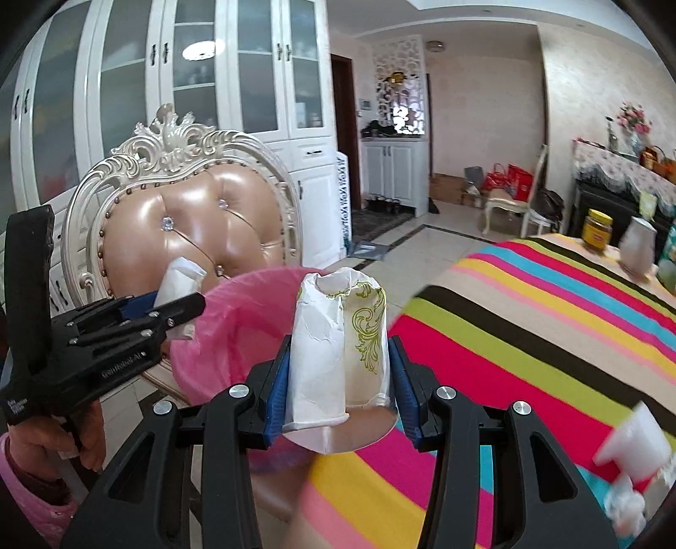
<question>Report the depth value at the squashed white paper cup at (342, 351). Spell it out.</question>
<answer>ten centimetres</answer>
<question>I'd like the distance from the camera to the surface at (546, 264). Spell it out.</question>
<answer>forty-two centimetres</answer>
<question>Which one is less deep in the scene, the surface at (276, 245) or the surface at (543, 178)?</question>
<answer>the surface at (276, 245)</answer>
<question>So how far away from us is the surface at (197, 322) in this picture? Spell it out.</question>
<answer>thirty centimetres</answer>
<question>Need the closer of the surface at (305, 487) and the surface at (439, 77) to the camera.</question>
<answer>the surface at (305, 487)</answer>
